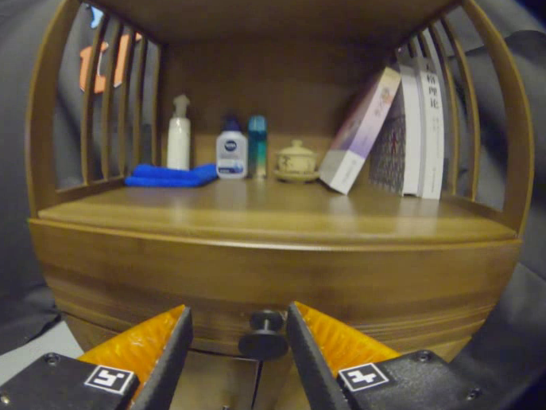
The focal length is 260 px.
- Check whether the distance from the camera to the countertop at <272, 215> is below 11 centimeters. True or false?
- False
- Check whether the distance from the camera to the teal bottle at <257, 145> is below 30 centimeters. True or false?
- False
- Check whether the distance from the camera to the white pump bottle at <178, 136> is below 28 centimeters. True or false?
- False
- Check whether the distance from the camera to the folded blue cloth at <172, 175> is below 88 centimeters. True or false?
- True
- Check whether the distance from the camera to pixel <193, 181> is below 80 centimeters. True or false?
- True
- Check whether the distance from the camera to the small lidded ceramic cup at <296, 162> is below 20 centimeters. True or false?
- False
